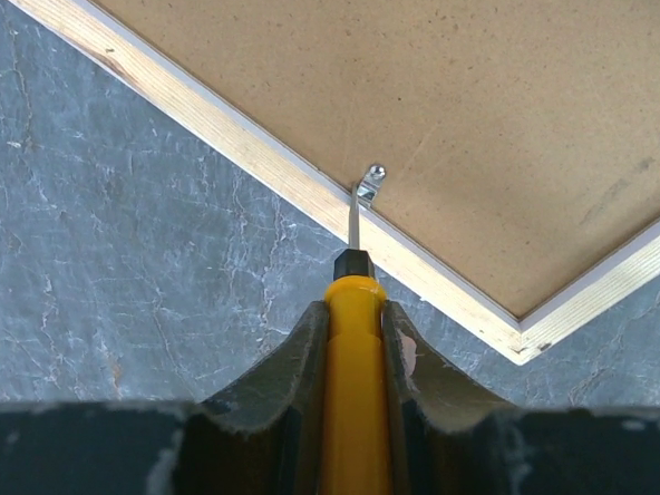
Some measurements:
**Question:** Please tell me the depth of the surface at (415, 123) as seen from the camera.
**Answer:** 17.8 cm

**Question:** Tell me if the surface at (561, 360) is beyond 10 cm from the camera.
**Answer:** yes

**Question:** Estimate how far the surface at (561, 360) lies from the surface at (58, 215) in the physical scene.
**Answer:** 26.7 cm

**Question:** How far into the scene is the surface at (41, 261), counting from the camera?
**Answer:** 27.5 cm

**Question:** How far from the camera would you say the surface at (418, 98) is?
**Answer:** 17.3 cm

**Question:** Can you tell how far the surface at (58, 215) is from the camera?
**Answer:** 25.4 cm

